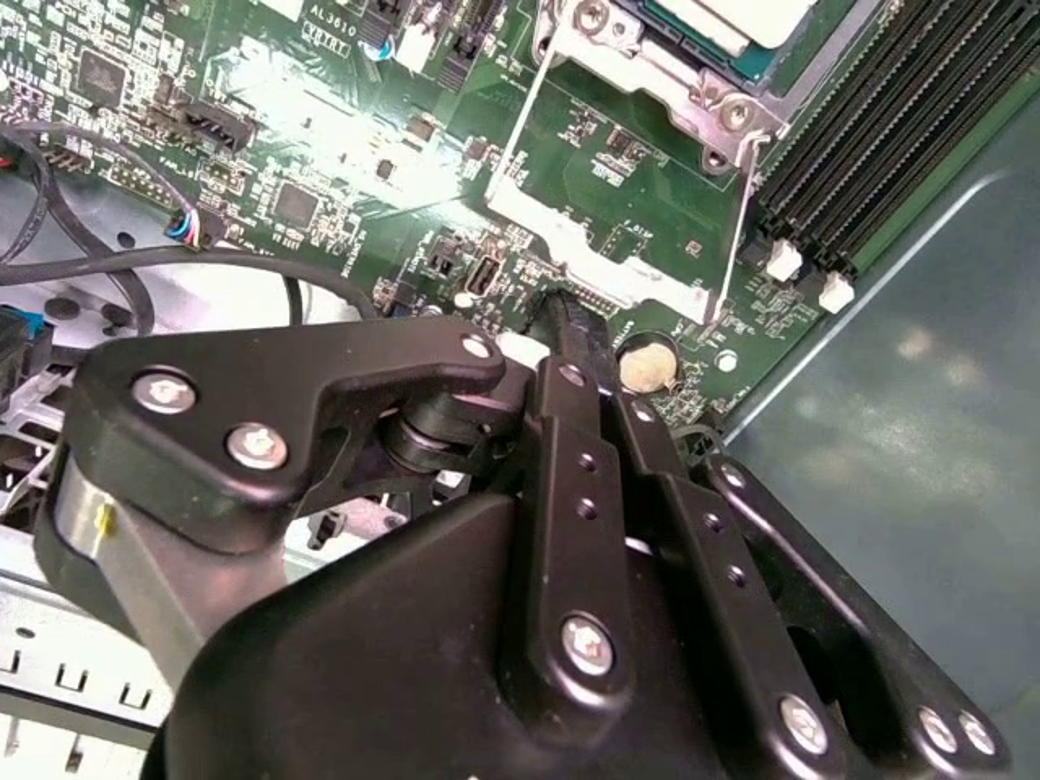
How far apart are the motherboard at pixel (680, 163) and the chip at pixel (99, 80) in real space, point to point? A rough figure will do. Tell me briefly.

16 cm or so.

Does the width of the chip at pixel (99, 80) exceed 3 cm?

No.

